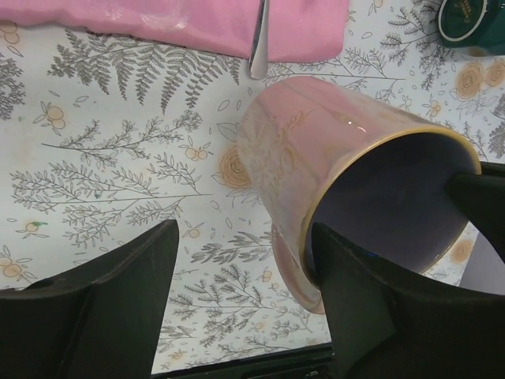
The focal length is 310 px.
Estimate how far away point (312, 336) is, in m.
0.396
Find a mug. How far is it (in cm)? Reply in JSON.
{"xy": [337, 158], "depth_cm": 11.3}
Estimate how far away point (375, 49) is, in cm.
29.3
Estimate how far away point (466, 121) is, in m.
0.361
